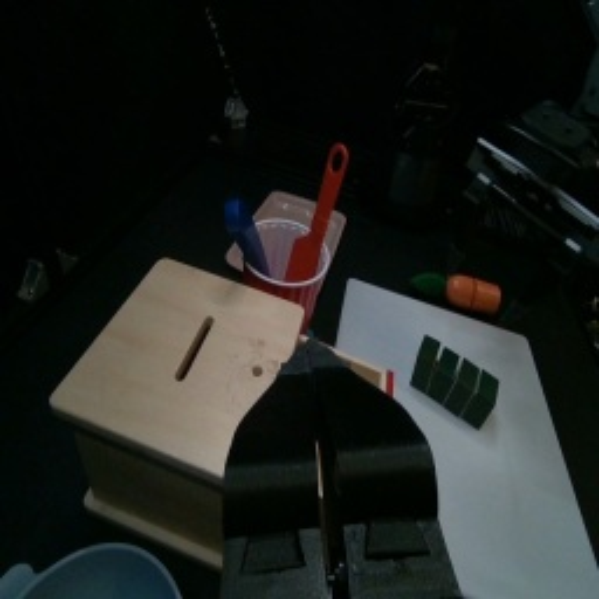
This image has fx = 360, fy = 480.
> For this image, is the spot at (x=506, y=415) less than 19 cm away from the camera?
Nope.
> Report the point-to-point distance between the spot at (x=333, y=214) and the spot at (x=129, y=258). Report lengths in centimeters.
35.9
> camera to the spot at (x=333, y=214) distance pls
Report lengths in centimeters.
68.4
